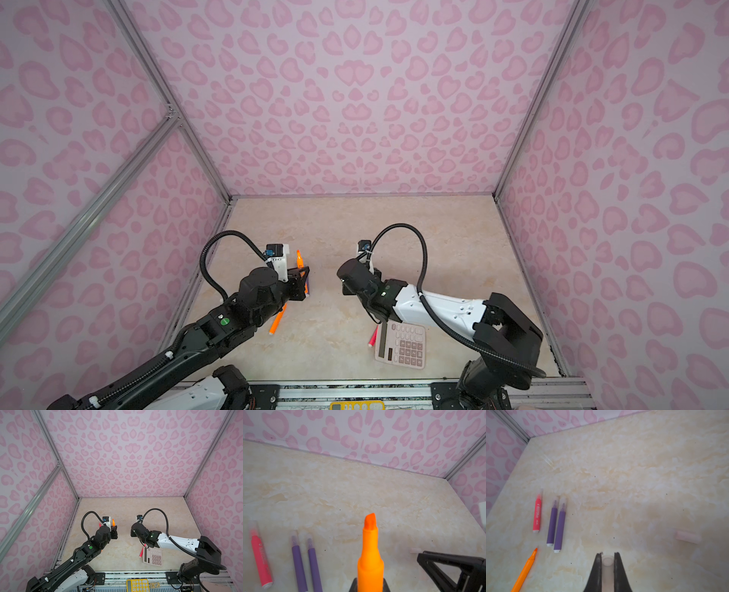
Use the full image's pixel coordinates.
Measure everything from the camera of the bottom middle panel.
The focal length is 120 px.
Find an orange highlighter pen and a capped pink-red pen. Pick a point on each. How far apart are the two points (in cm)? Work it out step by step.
Orange highlighter pen: at (369, 546), depth ≈ 6.3 cm
Capped pink-red pen: at (261, 559), depth ≈ 23.2 cm
Difference across the image ≈ 21.8 cm
Depth difference = 23.2 − 6.3 = 16.9 cm
Distance = √(difference across the image² + depth difference²) = √(21.8² + 16.9²) = 27.6 cm
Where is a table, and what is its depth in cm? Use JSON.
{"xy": [331, 493], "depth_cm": 39.4}
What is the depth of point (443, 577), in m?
0.18
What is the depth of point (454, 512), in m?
0.58
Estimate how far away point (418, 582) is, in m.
0.33
